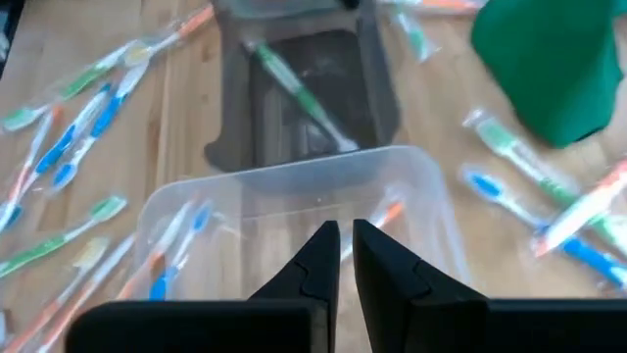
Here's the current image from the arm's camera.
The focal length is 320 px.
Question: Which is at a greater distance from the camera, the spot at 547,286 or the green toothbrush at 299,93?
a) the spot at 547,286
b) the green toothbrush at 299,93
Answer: b

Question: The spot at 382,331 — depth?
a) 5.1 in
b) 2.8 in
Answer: b

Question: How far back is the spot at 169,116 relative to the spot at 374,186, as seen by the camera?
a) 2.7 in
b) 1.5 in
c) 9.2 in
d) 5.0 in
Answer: a

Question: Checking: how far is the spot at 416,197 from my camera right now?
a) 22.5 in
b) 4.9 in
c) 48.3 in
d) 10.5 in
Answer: d

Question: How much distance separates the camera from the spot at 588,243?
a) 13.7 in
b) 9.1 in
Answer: b

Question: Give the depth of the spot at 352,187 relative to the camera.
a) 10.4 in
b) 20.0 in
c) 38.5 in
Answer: a

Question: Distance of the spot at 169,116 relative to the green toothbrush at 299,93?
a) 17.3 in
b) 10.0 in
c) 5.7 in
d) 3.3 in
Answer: c

